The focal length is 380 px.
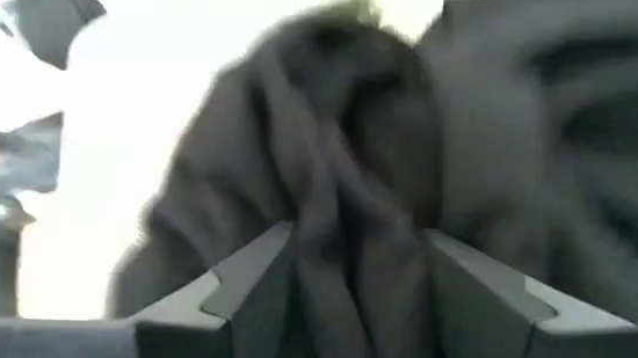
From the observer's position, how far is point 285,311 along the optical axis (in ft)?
0.310

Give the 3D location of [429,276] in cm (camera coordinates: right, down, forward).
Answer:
(2.8, 2.5, 9.5)

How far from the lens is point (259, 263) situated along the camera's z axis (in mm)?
79

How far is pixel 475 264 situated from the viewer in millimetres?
78

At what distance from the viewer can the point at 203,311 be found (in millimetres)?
60

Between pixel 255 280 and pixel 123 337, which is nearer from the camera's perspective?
pixel 123 337

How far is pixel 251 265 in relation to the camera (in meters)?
0.077

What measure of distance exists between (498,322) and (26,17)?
0.464m

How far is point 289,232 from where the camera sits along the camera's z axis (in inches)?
3.90

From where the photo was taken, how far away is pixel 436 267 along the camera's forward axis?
91 millimetres

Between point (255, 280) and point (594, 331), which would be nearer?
point (594, 331)

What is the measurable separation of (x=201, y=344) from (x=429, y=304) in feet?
0.210

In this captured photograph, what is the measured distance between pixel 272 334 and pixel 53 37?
1.390ft

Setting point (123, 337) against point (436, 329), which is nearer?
point (123, 337)

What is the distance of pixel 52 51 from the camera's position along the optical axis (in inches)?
15.02

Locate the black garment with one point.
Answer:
(343, 245)

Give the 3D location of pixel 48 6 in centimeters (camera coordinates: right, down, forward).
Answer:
(-25.6, -16.3, 35.5)
